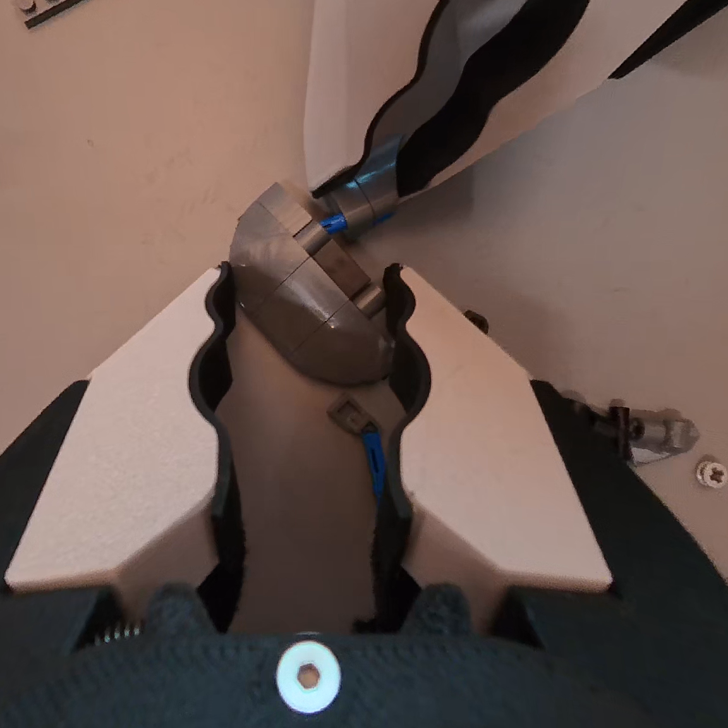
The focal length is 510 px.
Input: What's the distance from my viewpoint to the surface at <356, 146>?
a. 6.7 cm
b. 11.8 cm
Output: b
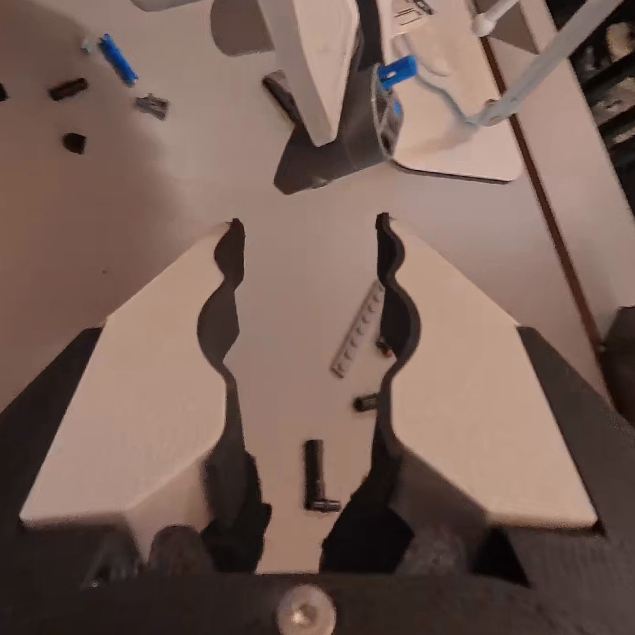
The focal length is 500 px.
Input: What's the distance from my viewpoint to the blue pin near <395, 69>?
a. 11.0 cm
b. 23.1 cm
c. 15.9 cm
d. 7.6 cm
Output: a
